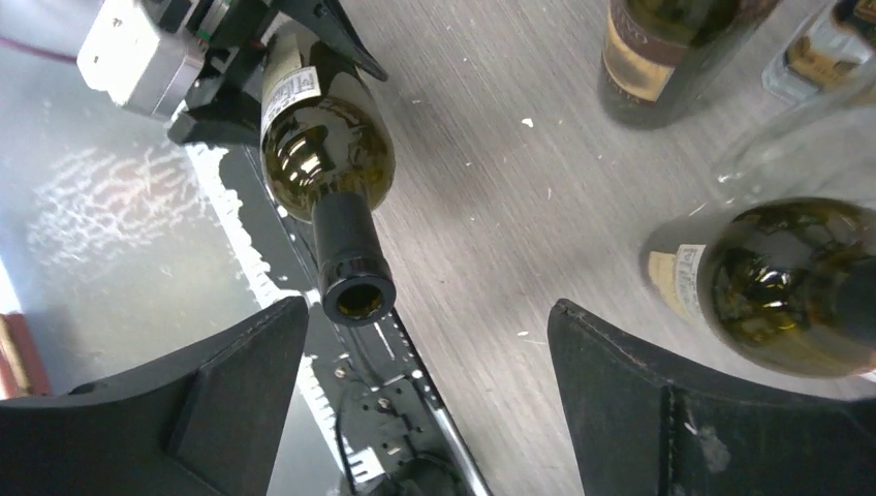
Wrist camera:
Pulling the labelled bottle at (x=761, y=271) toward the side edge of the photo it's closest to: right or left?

right

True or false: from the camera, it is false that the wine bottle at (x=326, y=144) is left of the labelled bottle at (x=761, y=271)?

false

